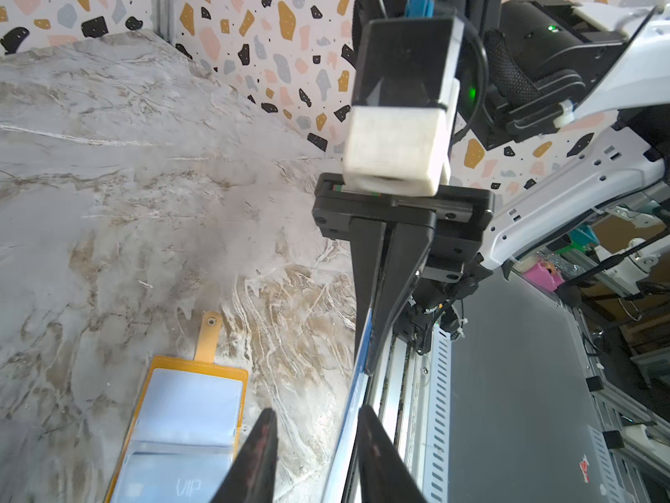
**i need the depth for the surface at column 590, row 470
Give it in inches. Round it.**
Approximately 21 in.

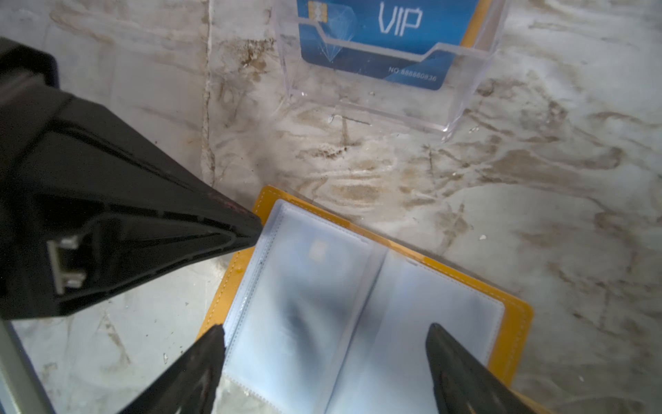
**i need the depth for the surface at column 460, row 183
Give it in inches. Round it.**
Approximately 5 in.

